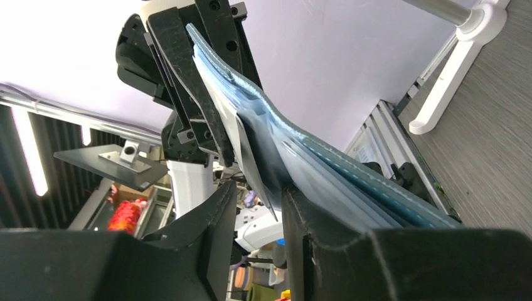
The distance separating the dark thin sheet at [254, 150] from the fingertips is 2.6 cm.
